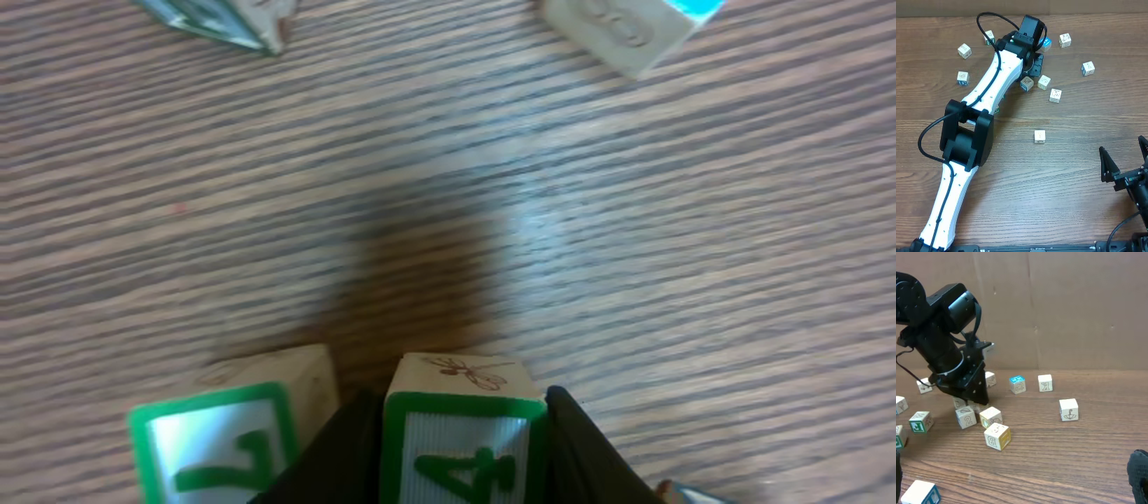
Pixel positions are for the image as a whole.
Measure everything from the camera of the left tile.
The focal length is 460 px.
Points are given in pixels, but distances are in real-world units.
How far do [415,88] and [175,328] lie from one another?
84mm

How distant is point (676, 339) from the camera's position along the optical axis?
113 mm

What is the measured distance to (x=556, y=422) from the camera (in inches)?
3.05

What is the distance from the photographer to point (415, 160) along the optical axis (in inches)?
4.40

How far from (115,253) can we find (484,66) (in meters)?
0.102

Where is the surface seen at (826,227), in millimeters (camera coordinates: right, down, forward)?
(94, -6, 112)

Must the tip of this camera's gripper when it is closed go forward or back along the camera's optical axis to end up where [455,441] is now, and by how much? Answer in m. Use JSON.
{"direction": "back", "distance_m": 0.019}

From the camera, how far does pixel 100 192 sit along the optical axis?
0.366 ft

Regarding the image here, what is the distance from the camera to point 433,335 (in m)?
0.112

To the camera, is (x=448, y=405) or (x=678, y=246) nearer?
(x=448, y=405)

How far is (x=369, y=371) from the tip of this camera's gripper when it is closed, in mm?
26

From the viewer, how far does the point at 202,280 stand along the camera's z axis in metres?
0.112

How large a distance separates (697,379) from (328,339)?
0.093 meters

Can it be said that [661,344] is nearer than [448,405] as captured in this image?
No

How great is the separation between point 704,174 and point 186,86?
0.427ft

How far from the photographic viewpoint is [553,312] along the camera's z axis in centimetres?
11.2

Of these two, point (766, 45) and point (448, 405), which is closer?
point (448, 405)

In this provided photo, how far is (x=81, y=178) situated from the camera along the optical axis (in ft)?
0.366

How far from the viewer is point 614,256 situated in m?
0.112

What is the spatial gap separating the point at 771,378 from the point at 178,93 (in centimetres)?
16.4

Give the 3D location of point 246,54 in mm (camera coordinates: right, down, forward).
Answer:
(-50, -49, 112)

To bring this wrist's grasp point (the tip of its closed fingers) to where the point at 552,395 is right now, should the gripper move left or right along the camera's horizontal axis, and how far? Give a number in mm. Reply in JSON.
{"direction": "right", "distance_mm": 21}

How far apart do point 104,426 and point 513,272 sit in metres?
0.109

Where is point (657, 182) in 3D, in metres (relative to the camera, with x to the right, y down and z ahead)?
(0.051, -0.017, 0.112)

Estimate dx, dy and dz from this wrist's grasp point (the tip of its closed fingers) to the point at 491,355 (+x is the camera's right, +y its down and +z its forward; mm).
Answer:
(11, -9, 17)
